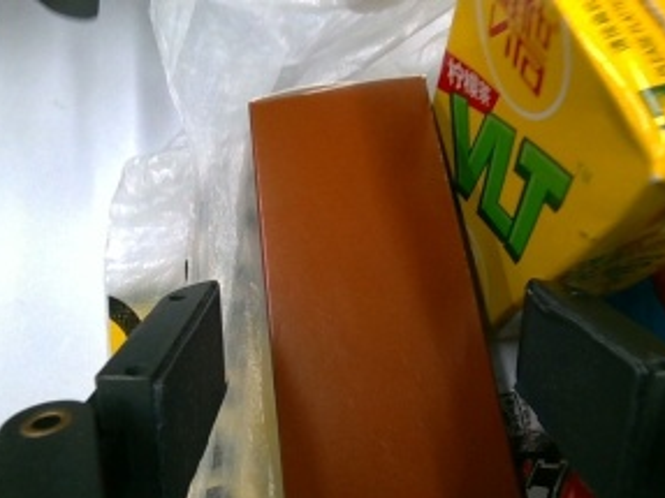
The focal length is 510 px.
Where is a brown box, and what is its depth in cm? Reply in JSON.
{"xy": [371, 323], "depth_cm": 11.0}
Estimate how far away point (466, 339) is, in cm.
10.8
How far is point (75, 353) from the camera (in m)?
0.171
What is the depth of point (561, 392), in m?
0.080
